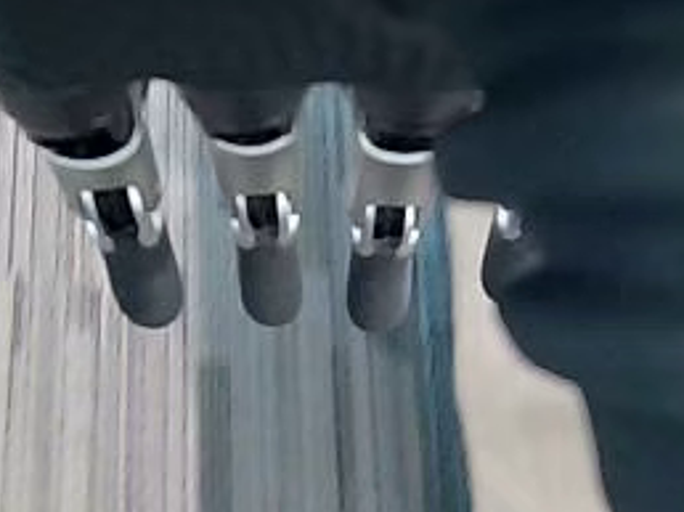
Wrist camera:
Say which is nearer to the lens: point <425, 155> or point <3, 407>.
A: point <3, 407>
B: point <425, 155>
B

Say which is nearer to the lens: point <102, 449> or point <608, 431>.
A: point <608, 431>
B: point <102, 449>
A

Estimate, in the real 3D scene, the distance from point <102, 449> to point <446, 27>.
A: 59 cm
B: 167 cm
C: 118 cm
D: 83 cm
A

Please give distance of point <425, 155> from point <653, 324>.
A: 9 cm
B: 6 cm
C: 4 cm
D: 3 cm
A

